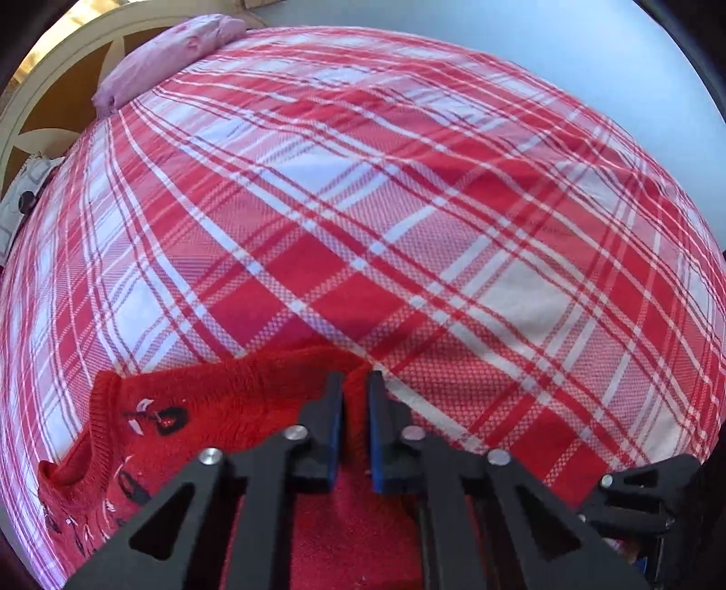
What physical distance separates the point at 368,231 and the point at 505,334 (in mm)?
96

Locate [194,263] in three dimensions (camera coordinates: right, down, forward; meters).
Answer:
(-0.107, -0.031, 0.162)

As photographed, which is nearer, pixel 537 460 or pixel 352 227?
pixel 537 460

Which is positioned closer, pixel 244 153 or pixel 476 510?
pixel 476 510

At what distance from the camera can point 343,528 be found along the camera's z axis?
8.6 centimetres

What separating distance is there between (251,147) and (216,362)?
0.641 feet

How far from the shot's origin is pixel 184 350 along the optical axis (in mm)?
136

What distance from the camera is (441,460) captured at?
0.062 metres

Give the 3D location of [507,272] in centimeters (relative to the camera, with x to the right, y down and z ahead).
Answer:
(8.8, -2.1, 14.2)

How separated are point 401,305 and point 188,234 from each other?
0.160 metres

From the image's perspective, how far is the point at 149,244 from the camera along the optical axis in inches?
6.92

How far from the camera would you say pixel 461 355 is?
12.5cm

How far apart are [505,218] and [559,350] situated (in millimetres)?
92

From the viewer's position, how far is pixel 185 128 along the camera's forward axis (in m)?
0.252

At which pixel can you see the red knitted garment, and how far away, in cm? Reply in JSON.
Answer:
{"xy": [236, 409], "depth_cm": 11.3}

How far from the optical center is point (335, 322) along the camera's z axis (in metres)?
0.135

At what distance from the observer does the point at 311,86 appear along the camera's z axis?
0.829ft

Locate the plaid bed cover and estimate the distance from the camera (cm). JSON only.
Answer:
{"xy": [363, 204], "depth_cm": 17.1}

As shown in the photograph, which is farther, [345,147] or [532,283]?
[345,147]
